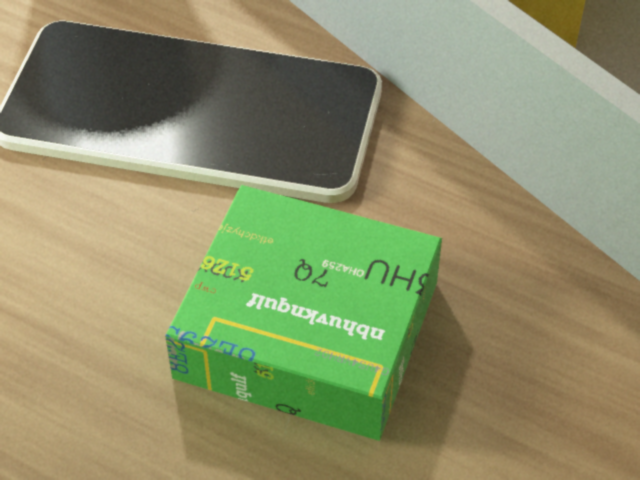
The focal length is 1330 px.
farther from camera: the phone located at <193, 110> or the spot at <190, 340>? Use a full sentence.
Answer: Looking at the phone located at <193, 110> and the spot at <190, 340>, the one further back is the phone located at <193, 110>.
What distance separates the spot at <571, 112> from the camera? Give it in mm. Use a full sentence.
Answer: The spot at <571, 112> lies at roughly 502 millimeters from the camera.
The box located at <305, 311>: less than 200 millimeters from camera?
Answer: No
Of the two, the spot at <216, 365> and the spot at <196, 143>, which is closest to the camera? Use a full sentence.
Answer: Between the spot at <216, 365> and the spot at <196, 143>, the one closer to the camera is the spot at <216, 365>.
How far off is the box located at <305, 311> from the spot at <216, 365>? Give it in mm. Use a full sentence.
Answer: The spot at <216, 365> and the box located at <305, 311> are 37 millimeters apart.
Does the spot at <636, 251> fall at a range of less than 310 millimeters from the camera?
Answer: No
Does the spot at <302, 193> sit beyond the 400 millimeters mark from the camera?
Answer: Yes
